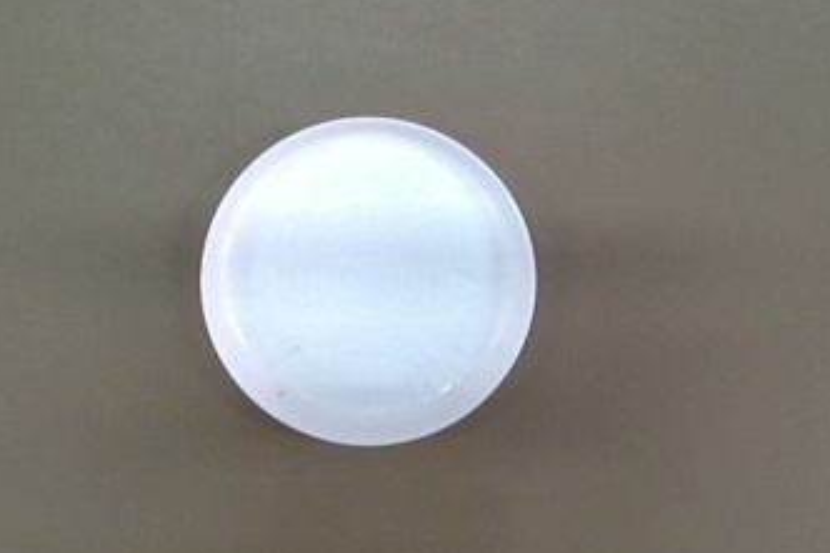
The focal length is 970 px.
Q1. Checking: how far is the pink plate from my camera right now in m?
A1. 0.547m

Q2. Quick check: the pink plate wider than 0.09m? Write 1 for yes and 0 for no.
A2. 1

